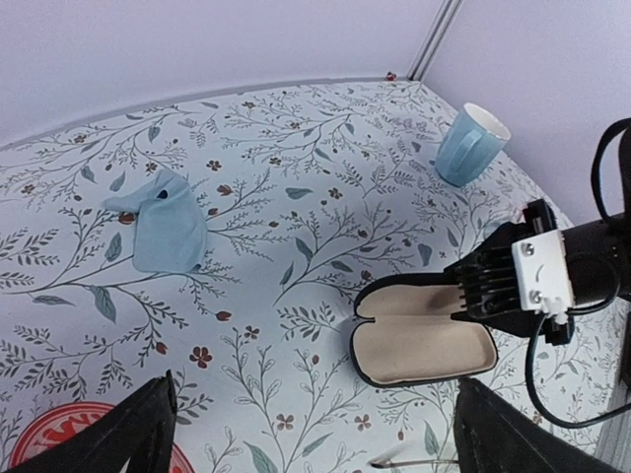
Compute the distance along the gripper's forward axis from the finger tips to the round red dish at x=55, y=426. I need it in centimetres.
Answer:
roughly 0.7cm
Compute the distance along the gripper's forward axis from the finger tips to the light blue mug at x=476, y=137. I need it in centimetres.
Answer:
roughly 34.5cm
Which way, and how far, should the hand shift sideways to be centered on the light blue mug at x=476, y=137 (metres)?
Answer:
0.212m right
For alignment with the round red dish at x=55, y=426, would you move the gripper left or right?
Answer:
left
